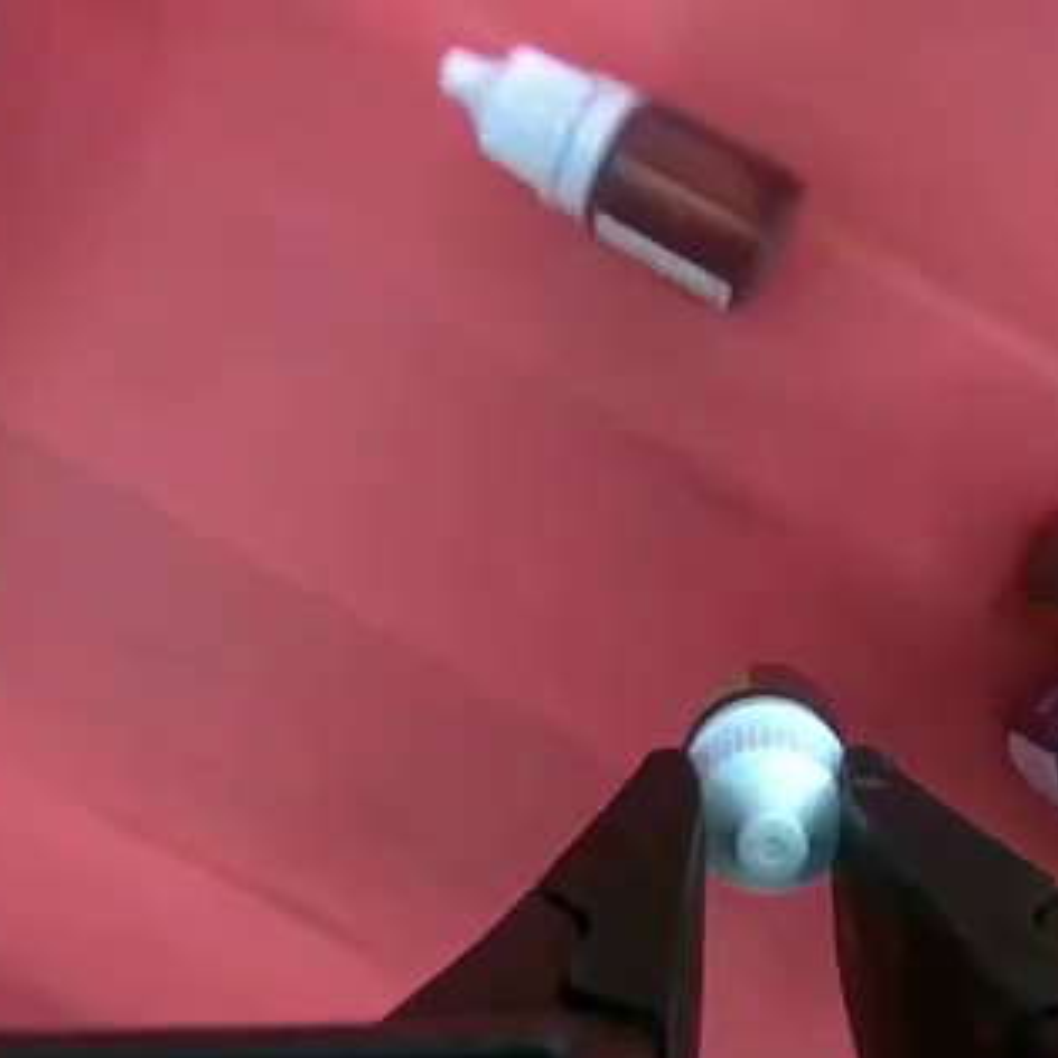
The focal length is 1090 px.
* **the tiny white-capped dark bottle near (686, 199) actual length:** 1.9 inches
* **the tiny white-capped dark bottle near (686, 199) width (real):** 0.7 inches
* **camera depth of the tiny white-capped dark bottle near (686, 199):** 5.2 inches
